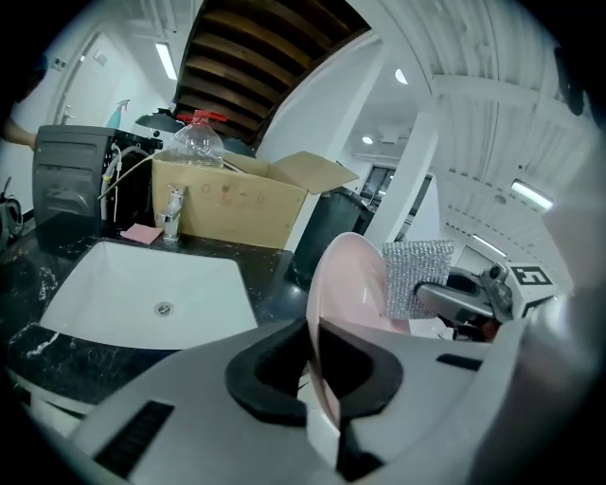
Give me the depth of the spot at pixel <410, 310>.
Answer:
16.2 cm
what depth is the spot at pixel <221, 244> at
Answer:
47.7 cm
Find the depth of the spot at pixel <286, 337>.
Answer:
8.0 cm
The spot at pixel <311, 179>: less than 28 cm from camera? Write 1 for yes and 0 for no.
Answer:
0
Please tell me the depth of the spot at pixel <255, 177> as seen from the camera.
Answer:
42.8 cm
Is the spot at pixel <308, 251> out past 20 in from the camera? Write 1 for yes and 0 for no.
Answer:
1
